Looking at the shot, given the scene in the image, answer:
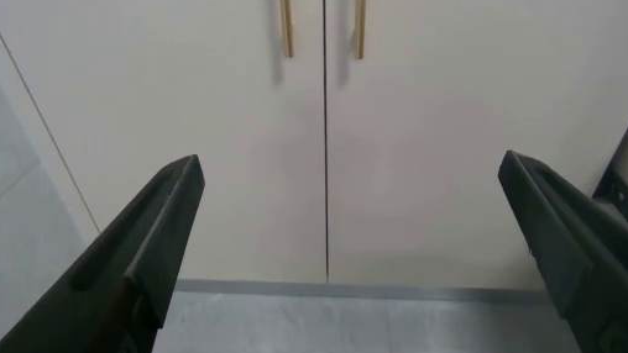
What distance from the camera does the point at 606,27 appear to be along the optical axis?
455 millimetres

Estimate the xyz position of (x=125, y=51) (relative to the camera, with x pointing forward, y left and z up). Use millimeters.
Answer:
(505, 236, 158)

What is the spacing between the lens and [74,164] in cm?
61.9

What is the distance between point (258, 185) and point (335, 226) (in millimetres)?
153

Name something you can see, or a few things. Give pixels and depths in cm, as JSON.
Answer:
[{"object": "cabinet doors", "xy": [325, 117], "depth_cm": 55.6}]

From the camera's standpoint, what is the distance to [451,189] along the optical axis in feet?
2.04

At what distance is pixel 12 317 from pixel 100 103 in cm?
32.9

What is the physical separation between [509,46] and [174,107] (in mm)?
440

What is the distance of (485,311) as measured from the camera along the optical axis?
2.746 feet

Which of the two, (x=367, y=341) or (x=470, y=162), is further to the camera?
(x=367, y=341)

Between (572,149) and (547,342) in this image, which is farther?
(547,342)

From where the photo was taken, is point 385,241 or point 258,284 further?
point 258,284

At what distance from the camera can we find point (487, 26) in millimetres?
463

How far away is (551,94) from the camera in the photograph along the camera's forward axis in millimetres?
510

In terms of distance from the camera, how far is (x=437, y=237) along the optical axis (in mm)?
693

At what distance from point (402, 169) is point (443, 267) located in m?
0.26

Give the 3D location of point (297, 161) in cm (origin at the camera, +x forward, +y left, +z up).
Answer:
(60.2, 2.4, 2.3)

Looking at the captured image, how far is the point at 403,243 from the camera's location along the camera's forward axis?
707 mm
